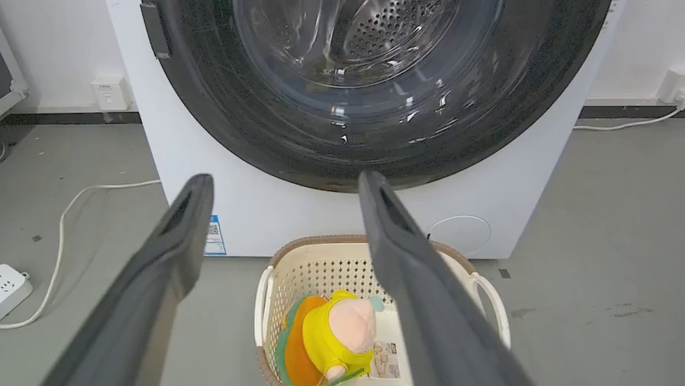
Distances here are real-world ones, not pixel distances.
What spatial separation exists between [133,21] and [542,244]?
827 mm

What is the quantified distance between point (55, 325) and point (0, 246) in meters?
0.301

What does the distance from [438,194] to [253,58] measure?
35.2cm

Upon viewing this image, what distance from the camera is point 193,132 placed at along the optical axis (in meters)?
0.506

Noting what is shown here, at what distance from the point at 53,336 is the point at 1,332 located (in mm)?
108

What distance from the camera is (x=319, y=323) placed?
51.3 cm

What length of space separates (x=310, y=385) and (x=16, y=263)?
67.8 centimetres

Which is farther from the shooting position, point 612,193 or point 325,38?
point 612,193

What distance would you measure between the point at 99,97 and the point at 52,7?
0.902 ft

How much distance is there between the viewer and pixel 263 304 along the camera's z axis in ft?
1.546

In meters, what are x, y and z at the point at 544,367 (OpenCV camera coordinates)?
(0.306, 0.266, 0.618)

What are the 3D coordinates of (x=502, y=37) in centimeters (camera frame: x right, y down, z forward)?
(17.9, -17.6, 42.5)

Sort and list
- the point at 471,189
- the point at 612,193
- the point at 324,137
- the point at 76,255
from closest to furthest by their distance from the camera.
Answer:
1. the point at 324,137
2. the point at 471,189
3. the point at 76,255
4. the point at 612,193

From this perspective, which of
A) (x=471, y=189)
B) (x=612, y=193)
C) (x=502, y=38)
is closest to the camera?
(x=502, y=38)

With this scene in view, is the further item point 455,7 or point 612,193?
point 612,193

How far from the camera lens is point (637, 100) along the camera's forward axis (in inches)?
45.02

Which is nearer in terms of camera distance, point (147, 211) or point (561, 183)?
point (147, 211)

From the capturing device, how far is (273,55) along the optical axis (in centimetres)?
47.0

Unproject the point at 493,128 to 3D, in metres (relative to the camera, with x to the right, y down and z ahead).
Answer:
(0.184, -0.081, 0.477)

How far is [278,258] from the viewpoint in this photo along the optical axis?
54.6cm

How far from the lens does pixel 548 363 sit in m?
0.624

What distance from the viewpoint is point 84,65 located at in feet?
3.202

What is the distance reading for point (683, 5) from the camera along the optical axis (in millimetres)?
966
